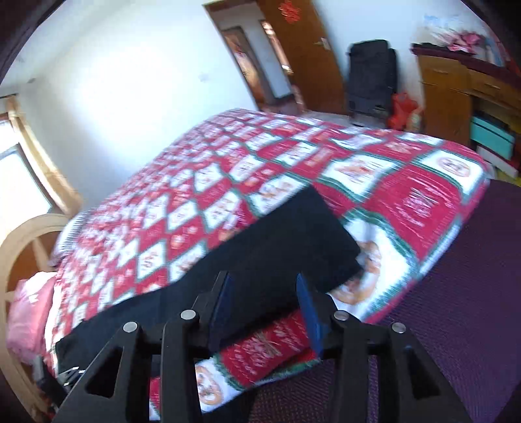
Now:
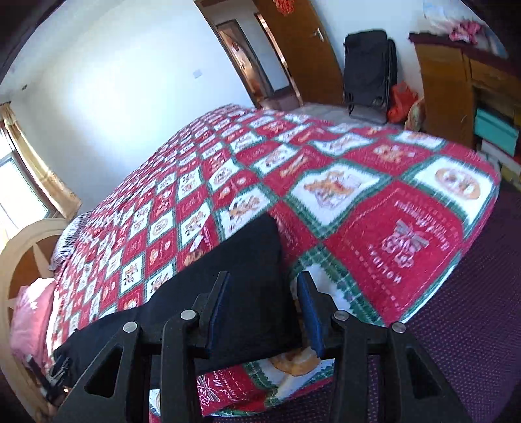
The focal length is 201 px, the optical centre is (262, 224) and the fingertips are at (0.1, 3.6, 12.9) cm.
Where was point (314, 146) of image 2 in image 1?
[334, 143]
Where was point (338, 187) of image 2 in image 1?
[362, 169]
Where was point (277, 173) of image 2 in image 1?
[303, 164]
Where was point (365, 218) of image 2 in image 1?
[389, 186]
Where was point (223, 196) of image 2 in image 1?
[250, 183]
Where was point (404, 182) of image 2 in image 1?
[413, 164]
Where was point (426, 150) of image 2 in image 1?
[428, 146]
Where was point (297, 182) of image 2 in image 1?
[326, 167]
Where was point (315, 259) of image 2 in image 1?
[356, 214]
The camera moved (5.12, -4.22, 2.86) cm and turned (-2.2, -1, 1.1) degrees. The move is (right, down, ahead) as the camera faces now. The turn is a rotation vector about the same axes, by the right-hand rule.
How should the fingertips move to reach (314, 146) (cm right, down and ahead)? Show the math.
Match in image 1: (334, 143)
Lens distortion: too large to triangulate
Depth ≈ 29.7 cm
Right of the camera ≈ 8.4 cm
Down from the camera ≈ -12.4 cm
Offset = (right, down, depth) − fingertips = (8.4, -12.4, 29.7) − (0.1, 3.6, 12.9) = (8.3, -16.0, 16.8) cm
Between the fingers? no
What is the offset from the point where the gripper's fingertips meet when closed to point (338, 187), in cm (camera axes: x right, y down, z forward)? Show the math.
Match in image 1: (362, 169)
Lens distortion: too large to triangulate
Depth ≈ 18.5 cm
Right of the camera ≈ 7.5 cm
Down from the camera ≈ -3.6 cm
Offset = (right, down, depth) − fingertips = (7.5, -3.6, 18.5) − (0.1, 3.6, 12.9) = (7.4, -7.2, 5.6) cm
Between the fingers? no
